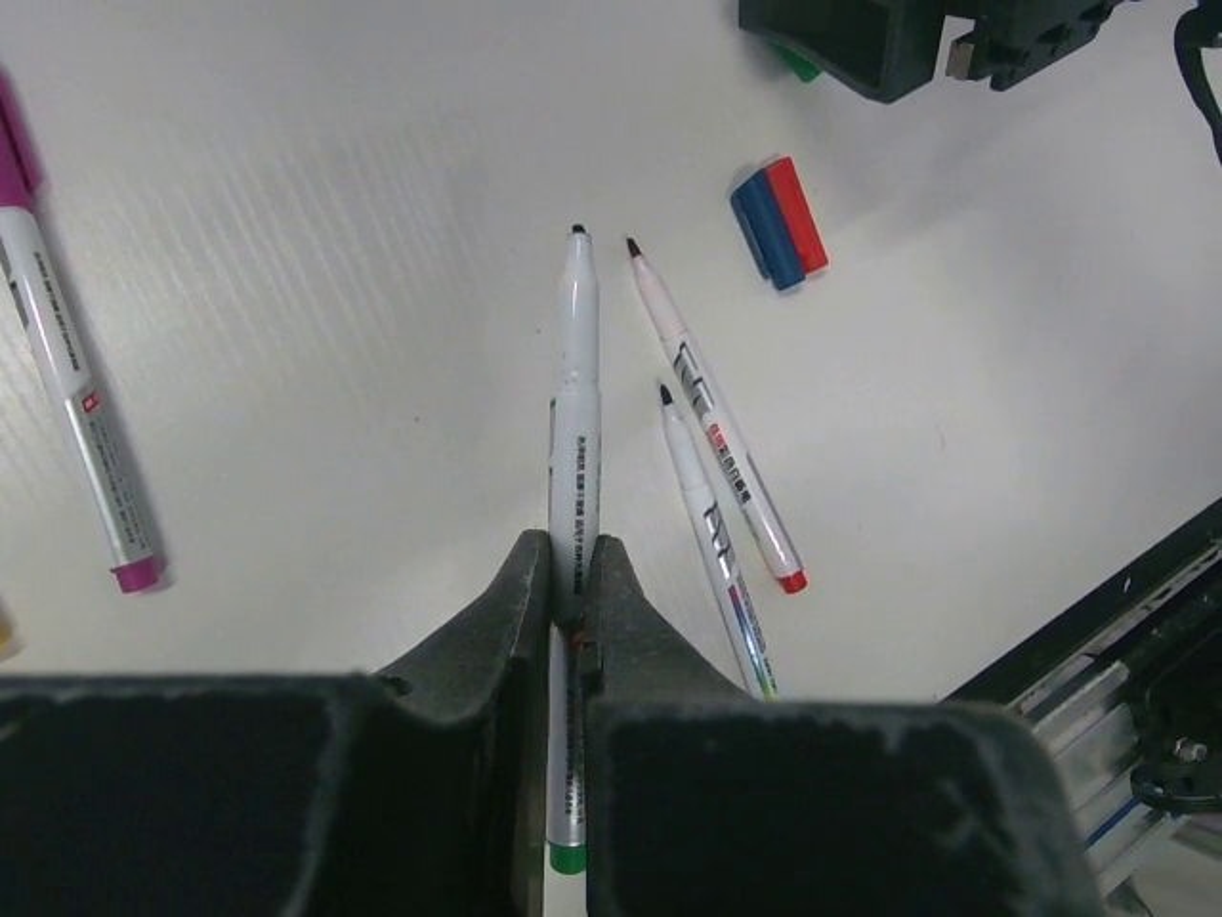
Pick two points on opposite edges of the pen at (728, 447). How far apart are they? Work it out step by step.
Actual size ≈ 13.4 cm
Opposite edges: (629, 239), (797, 590)
Apparent size = √((797 - 629)² + (590 - 239)²) = 389 px
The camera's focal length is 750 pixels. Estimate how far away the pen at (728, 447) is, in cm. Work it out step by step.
Depth = focal length · actual size / apparent size = 750 · 13.4 / 389 = 25.8 cm
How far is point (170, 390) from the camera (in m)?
0.20
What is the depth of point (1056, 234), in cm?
32.0
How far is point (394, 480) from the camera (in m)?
0.22
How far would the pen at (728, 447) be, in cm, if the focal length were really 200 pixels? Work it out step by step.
Depth = focal length · actual size / apparent size = 200 · 13.4 / 389 = 6.9 cm
